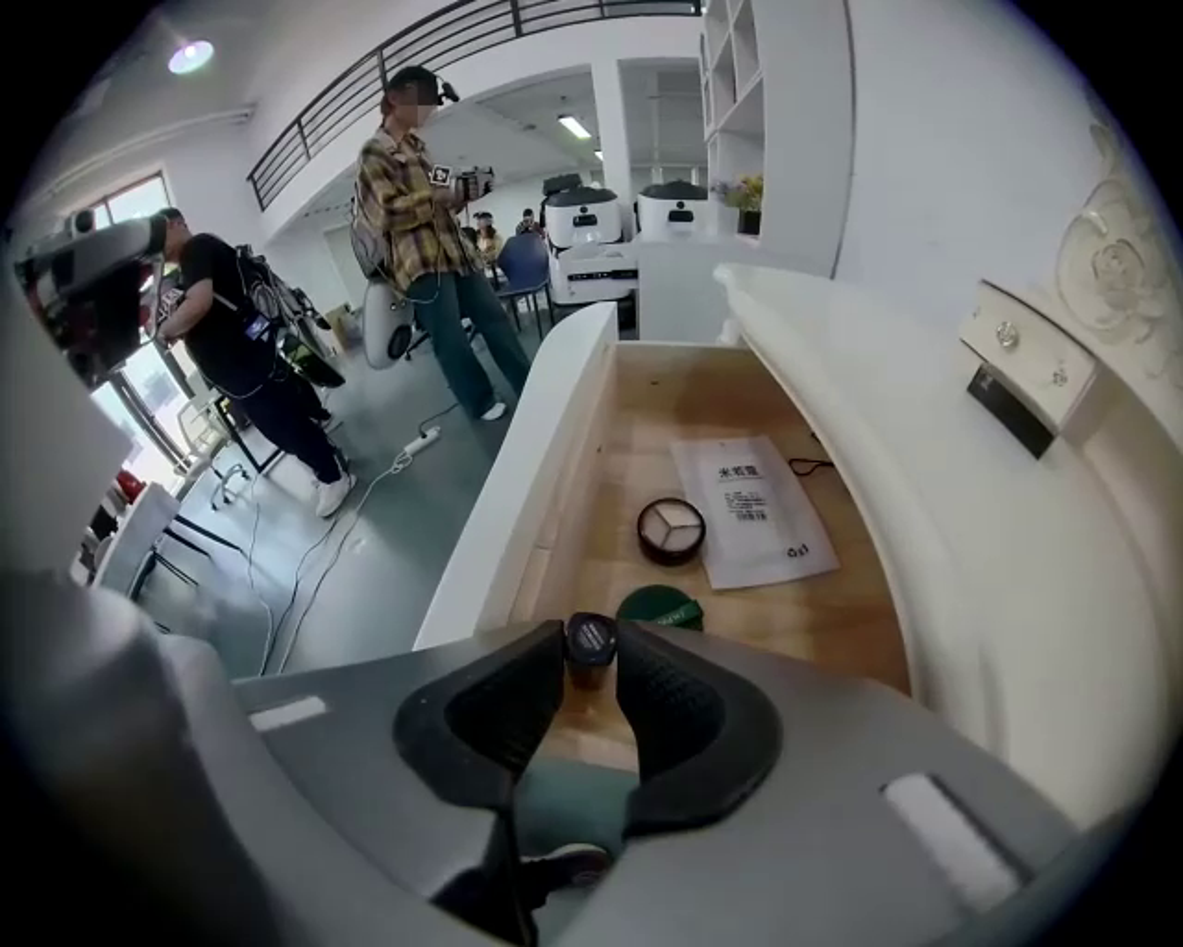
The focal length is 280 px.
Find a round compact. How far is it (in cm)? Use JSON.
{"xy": [670, 531], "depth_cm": 19.7}
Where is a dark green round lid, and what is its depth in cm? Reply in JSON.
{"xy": [660, 605], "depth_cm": 16.8}
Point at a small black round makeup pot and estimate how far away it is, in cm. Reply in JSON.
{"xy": [588, 639], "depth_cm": 9.8}
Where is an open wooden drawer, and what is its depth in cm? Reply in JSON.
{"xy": [610, 465], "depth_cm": 25.8}
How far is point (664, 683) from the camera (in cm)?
6.7
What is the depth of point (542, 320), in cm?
243.6
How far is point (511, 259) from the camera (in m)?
1.927
